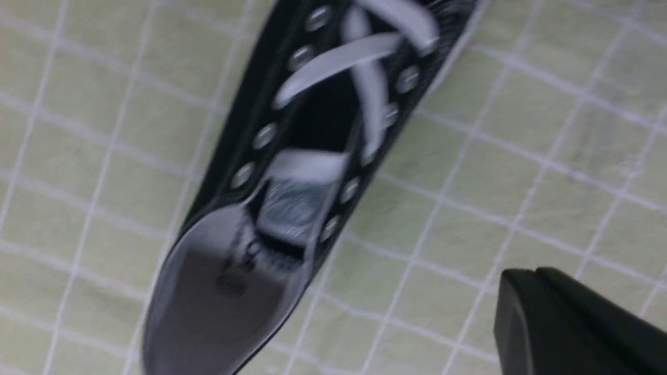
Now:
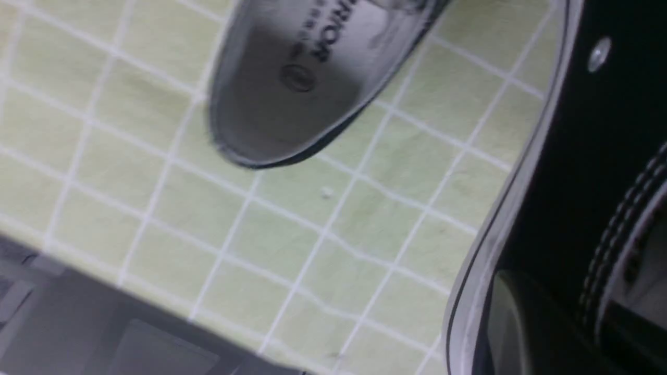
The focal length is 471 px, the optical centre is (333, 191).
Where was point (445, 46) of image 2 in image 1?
[355, 241]
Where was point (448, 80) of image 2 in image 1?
[362, 267]
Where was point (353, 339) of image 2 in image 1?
out of view
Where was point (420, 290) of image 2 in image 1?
out of view
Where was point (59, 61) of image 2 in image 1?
[29, 284]
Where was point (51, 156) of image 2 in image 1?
[25, 362]
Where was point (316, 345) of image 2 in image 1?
out of view
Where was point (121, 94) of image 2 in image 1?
[83, 306]
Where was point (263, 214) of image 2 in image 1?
out of view
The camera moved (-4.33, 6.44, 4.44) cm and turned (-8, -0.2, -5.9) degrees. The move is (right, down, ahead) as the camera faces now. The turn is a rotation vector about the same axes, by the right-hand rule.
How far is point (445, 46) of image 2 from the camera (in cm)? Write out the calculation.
Same point in image 1: (355, 241)
Lens distortion: small
With the camera's turn undone = (355, 241) rotated by (8, 0.2, 5.9) degrees = (355, 177)
Parallax in y = 177 - 46 = 131 px
Pixels from centre = 177 - 191 = -14 px
Depth = (focal length * move down - pixels from centre * move ahead) / parallax = (471 * 6.44 - (-14) * 4.44) / 131 = (3033.24 - (-62.16)) / 131 = 3095.4 / 131 = 23.6 cm
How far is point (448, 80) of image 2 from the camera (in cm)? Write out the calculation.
Same point in image 1: (362, 267)
Lens distortion: small
With the camera's turn undone = (362, 267) rotated by (8, 0.2, 5.9) degrees = (359, 203)
Parallax in y = 203 - 80 = 123 px
Pixels from centre = 203 - 191 = 12 px
Depth = (focal length * move down - pixels from centre * move ahead) / parallax = (471 * 6.44 - 12 * 4.44) / 123 = (3033.24 - 53.28) / 123 = 2979.96 / 123 = 24.2 cm
